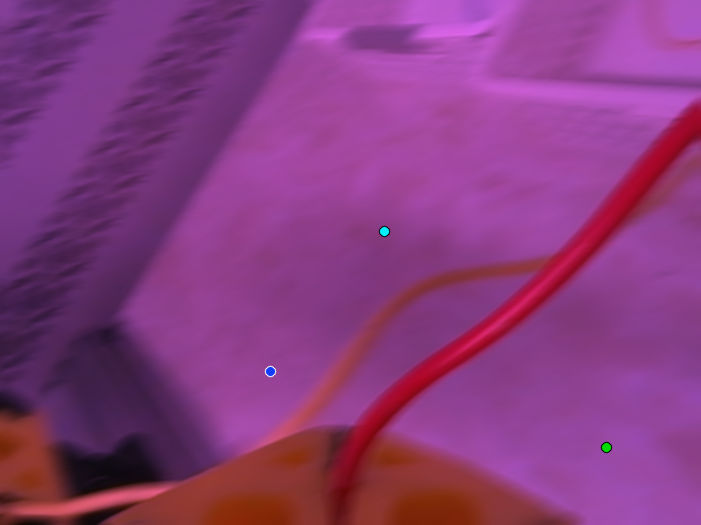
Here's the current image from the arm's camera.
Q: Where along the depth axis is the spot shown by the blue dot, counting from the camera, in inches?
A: 18.4 inches
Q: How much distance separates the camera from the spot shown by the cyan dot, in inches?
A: 17.8 inches
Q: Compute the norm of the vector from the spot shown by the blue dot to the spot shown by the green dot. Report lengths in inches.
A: 10.0 inches
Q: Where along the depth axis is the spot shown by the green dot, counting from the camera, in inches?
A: 11.5 inches
